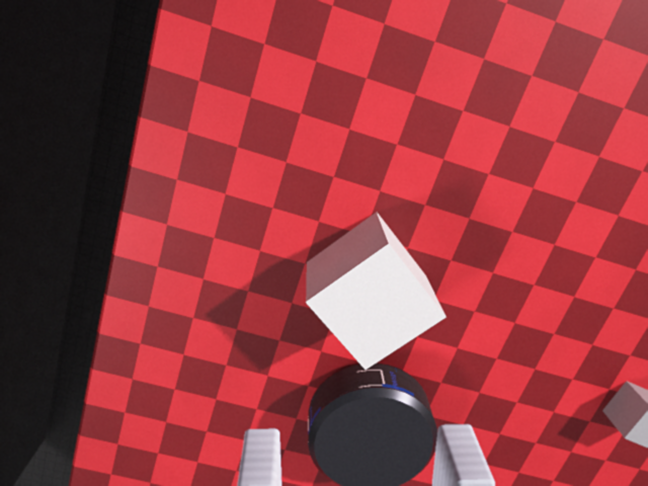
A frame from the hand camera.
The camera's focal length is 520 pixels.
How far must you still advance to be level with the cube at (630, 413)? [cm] Approximately 19 centimetres
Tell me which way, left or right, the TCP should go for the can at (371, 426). Right
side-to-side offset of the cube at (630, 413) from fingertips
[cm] 21 centimetres right
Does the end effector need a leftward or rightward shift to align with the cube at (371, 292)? Right
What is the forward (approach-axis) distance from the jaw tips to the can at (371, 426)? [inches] Approximately 7 inches
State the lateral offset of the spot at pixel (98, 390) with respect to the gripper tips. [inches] 6 inches left
